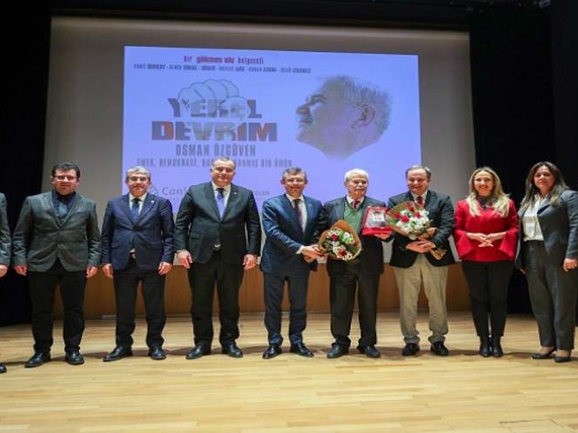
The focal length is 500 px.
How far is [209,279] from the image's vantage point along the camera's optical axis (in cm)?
383

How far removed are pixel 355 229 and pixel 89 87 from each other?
4337 mm

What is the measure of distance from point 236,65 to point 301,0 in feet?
3.79

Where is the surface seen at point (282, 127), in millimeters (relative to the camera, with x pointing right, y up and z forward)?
(-76, 1126, 6349)

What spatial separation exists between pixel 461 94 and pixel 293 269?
444 cm

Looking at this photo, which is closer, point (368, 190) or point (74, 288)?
point (74, 288)

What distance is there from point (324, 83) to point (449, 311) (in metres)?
3.50

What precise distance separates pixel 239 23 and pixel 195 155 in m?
1.86

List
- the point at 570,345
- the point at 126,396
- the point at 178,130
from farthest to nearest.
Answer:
the point at 178,130, the point at 570,345, the point at 126,396

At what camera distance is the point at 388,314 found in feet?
21.3

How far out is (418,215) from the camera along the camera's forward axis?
364 centimetres

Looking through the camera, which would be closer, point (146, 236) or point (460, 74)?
point (146, 236)

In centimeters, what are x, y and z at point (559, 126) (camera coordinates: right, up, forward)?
(317, 105, 584)

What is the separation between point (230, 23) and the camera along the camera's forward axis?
6478 millimetres

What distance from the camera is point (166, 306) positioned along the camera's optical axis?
6.54 metres

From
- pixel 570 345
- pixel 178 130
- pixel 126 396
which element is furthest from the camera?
pixel 178 130

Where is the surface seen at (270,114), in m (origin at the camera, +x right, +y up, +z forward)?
(-0.23, 1.29, 6.35)

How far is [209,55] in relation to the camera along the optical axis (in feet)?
20.9

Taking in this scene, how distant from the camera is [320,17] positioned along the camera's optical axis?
6.62 m

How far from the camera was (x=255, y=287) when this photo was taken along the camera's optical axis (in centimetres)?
667

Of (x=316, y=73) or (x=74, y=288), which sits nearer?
(x=74, y=288)

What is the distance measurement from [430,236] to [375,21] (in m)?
4.14

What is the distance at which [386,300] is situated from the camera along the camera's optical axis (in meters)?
6.93
